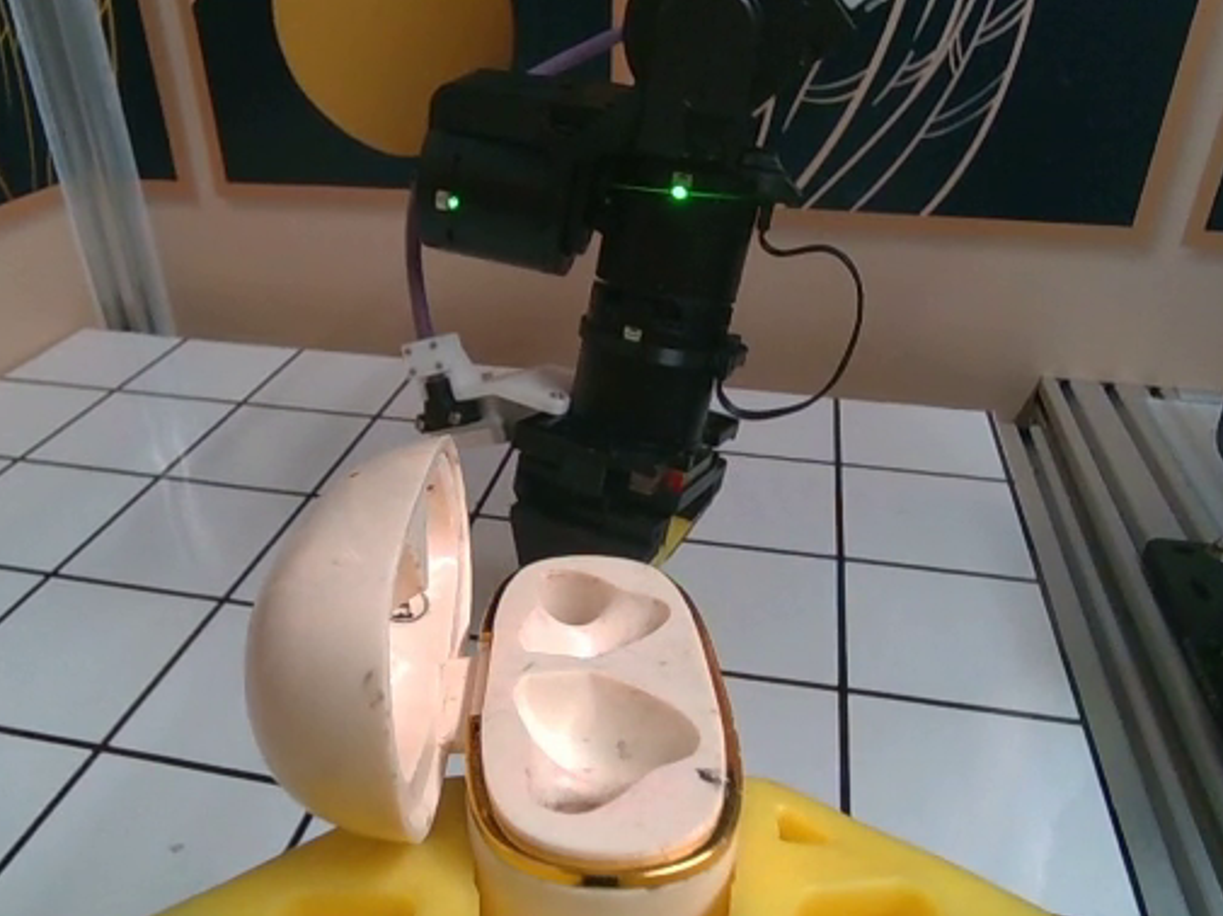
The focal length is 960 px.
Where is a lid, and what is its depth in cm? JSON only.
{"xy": [359, 670], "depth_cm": 6.7}
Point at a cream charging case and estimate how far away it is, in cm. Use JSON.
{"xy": [589, 718], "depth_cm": 8.2}
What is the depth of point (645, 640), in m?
0.091
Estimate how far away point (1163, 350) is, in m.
0.660
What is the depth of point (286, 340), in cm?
81.1
